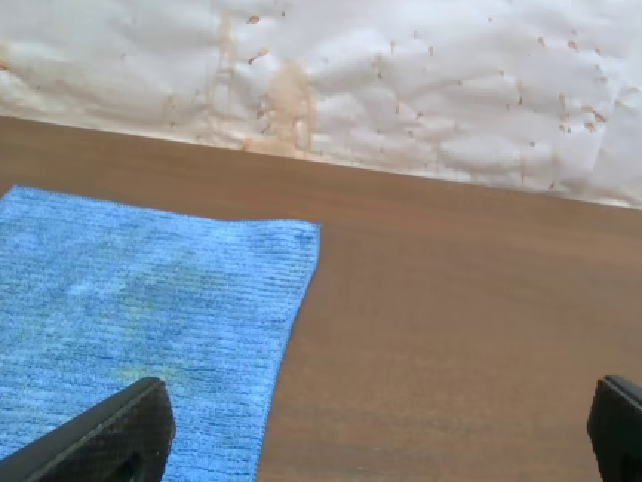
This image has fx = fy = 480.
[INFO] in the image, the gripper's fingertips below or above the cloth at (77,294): below
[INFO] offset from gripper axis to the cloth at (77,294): left: 22.0cm; down: 11.8cm
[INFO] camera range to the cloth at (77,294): 33.9cm
